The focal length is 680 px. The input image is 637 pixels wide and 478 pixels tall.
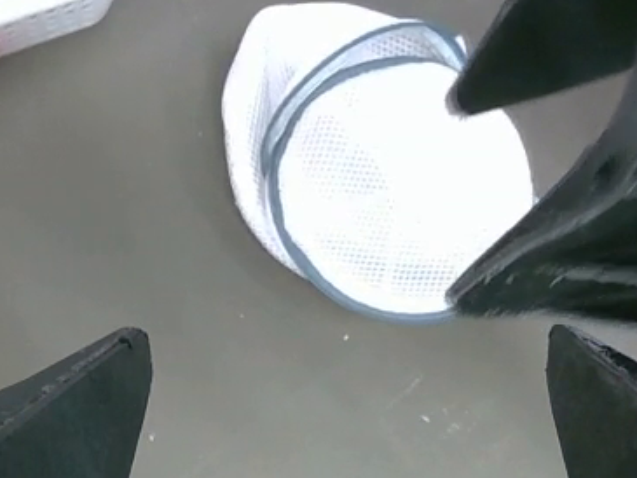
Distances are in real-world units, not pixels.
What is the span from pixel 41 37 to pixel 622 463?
40.0 cm

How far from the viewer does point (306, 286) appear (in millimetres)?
429

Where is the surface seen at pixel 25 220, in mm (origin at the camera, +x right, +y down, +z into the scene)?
(-172, -11, 404)

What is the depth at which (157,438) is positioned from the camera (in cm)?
39.2

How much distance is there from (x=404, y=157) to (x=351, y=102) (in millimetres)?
45

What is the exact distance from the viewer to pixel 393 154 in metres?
0.408

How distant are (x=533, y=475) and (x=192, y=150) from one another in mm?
301

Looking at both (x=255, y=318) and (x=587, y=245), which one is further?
(x=255, y=318)

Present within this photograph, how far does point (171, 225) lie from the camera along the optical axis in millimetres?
420

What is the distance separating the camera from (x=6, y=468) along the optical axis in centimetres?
8.9

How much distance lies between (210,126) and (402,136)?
123mm

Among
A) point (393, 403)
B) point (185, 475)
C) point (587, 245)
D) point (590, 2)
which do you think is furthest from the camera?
point (393, 403)

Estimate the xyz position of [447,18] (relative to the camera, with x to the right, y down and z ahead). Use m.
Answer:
(0.093, -0.159, 0.493)

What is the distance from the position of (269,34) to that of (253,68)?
0.022 meters

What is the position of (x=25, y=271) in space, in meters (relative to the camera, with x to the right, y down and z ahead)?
(-0.169, 0.019, 0.398)

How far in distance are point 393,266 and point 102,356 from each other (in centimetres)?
28.6

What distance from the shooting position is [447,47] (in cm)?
42.2

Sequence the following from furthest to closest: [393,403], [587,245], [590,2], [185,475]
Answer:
[393,403] > [185,475] > [590,2] > [587,245]

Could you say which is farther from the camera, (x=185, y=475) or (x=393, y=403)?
(x=393, y=403)

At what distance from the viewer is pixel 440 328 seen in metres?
0.440

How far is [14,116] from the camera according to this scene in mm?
415

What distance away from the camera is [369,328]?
1.414ft

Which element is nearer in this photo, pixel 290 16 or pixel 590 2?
pixel 590 2
